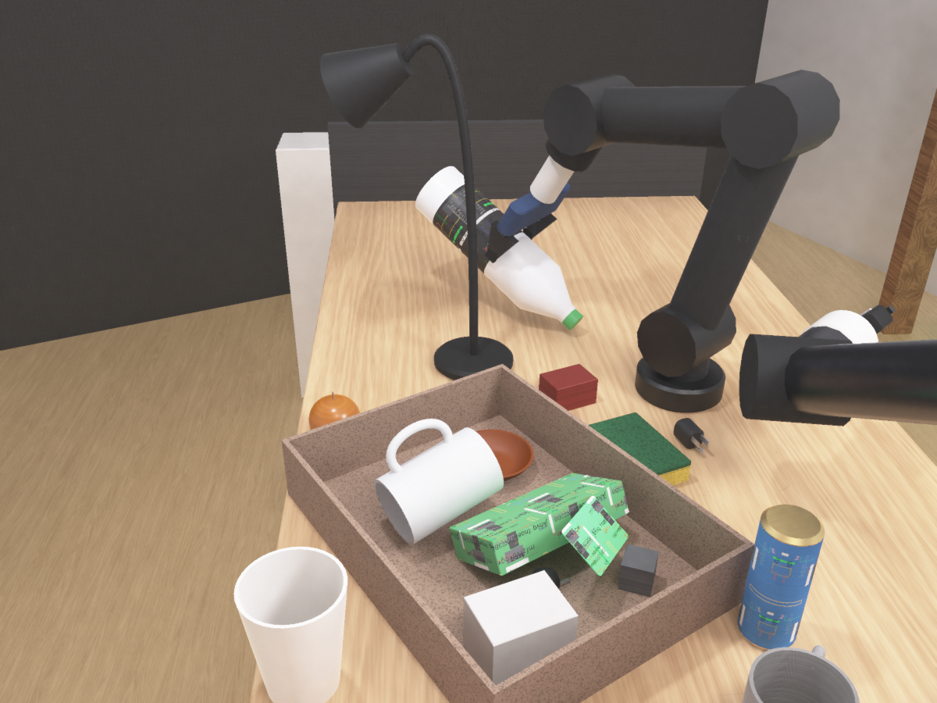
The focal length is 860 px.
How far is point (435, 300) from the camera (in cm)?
141.9
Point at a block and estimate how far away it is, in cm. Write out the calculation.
Pixel: (638, 570)
Edges: (632, 592), (643, 548)
Span in the image = √((643 - 632)² + (592 - 548)²) = 45 px
Actual span ≈ 4.4 cm
Depth = focal length × actual span / span in the image = 860 × 4.4 / 45 = 84.1 cm
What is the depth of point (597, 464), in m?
0.968
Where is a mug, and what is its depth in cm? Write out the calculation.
Pixel: (797, 678)
Edges: (749, 674), (845, 674)
Span in the image = 845 - 749 = 96 px
Actual span ≈ 7.1 cm
Depth = focal length × actual span / span in the image = 860 × 7.1 / 96 = 63.6 cm
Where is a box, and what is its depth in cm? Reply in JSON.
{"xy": [570, 387], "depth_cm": 111.5}
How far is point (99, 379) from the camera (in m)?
3.007
